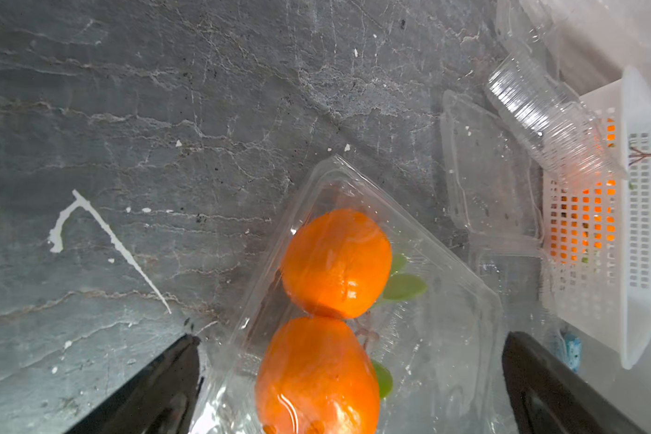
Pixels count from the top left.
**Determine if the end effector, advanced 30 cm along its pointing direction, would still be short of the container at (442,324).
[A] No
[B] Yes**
[A]

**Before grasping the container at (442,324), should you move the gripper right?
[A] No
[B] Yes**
[B]

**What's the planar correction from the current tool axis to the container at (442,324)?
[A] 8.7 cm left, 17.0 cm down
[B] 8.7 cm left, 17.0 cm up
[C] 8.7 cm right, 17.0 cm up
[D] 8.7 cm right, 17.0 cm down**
[D]

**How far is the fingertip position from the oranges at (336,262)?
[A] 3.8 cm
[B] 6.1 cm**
[B]

